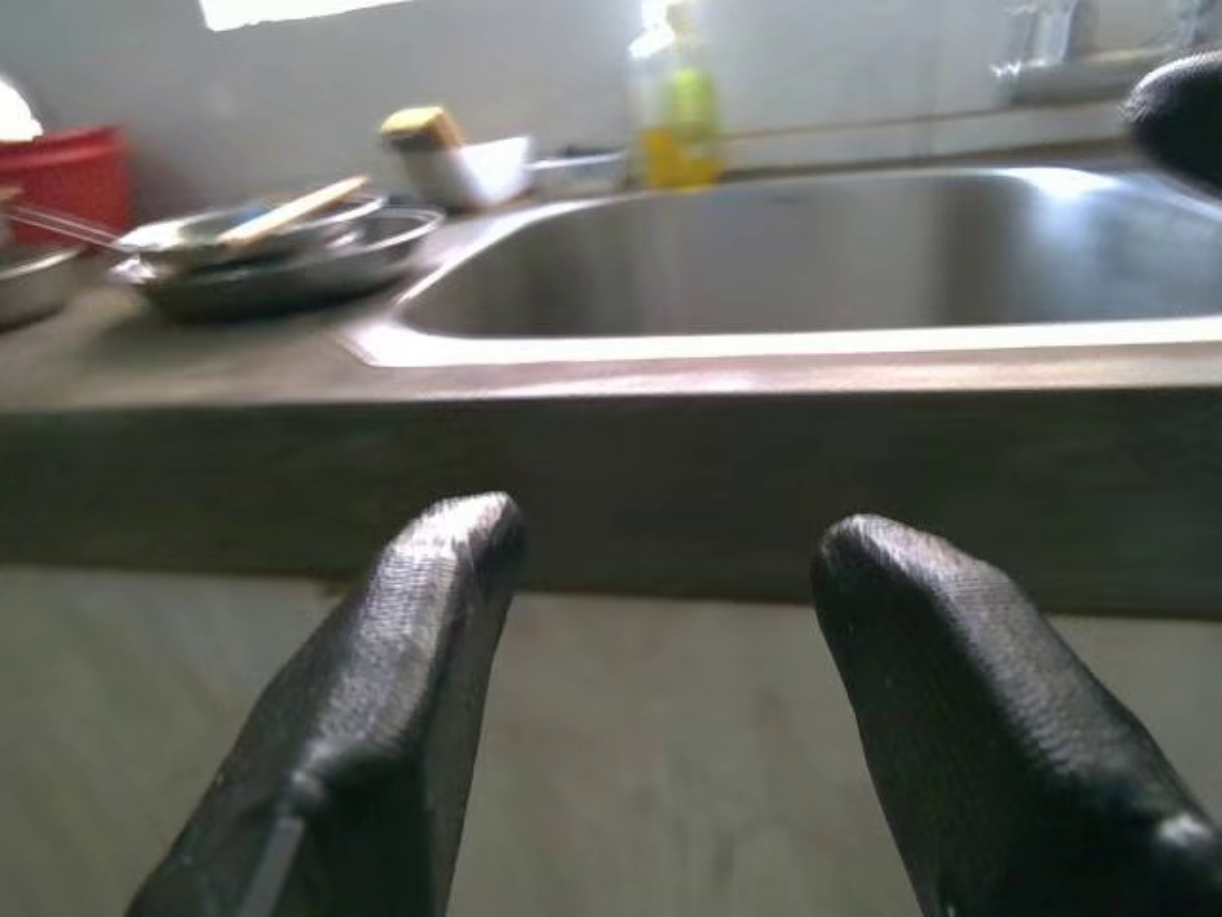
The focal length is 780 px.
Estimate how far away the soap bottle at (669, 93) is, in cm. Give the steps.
True size ≈ 7.4 cm
Edges: (634, 96), (714, 91)
Size in the image = √((714 − 634)² + (96 − 91)²) = 80 px
Distance = focal length × true size / size in the image = 780 × 7.4 / 80 = 72.2 cm
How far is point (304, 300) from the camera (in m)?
0.423
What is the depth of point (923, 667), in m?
0.075
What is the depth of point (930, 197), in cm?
66.5
